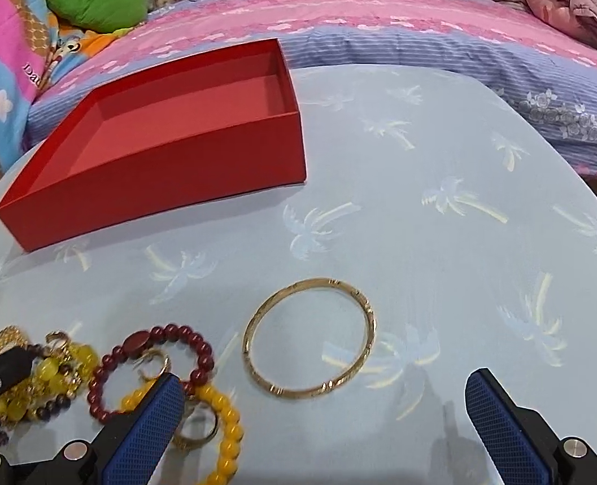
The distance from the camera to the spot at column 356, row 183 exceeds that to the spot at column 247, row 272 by 1.6 inches.
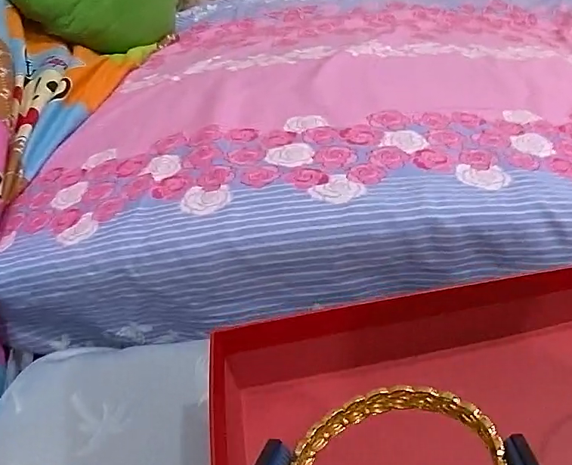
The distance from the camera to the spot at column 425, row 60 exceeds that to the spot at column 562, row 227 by 9.5 inches.
